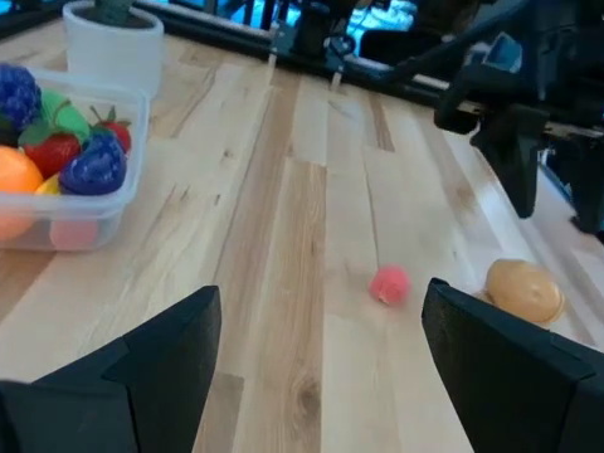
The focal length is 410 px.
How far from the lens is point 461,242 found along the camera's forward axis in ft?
1.294

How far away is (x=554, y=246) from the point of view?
1.439ft

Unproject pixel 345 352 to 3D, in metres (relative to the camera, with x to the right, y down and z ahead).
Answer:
(0.027, 0.079, 0.255)

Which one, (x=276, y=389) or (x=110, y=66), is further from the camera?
(x=110, y=66)

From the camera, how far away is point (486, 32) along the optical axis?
1.996ft

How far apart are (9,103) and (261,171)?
209 millimetres

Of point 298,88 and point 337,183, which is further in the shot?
point 298,88

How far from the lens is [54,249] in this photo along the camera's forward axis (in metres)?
0.250

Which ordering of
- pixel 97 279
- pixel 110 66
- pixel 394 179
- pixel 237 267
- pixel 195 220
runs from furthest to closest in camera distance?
pixel 394 179 → pixel 110 66 → pixel 195 220 → pixel 237 267 → pixel 97 279

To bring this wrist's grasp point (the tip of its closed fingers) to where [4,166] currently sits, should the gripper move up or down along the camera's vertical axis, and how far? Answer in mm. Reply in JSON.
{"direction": "up", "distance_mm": 55}

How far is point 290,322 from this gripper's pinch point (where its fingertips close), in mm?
158

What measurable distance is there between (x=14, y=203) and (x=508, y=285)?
332 mm

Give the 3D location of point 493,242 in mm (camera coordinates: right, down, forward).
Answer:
(189, 16, 411)

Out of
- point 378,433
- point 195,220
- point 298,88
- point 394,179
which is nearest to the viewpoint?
point 378,433

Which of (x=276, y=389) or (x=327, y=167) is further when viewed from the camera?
(x=327, y=167)

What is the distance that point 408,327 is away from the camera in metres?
0.287

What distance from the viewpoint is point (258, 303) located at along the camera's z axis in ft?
0.873

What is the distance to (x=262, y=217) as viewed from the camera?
0.339 m

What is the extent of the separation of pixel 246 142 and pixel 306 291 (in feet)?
0.670

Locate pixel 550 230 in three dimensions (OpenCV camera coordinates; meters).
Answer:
(0.274, 0.005, 0.462)

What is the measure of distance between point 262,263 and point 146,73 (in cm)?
26.2

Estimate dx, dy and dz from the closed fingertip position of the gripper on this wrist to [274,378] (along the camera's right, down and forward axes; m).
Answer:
(-0.020, 0.065, 0.118)

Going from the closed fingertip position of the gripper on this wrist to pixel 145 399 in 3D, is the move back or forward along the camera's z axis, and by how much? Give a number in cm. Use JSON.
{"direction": "back", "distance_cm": 4.9}

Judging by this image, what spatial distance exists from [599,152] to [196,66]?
47.4 cm

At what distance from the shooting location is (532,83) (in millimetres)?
328

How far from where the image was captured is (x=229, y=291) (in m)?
0.267

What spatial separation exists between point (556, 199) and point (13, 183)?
58.5 centimetres
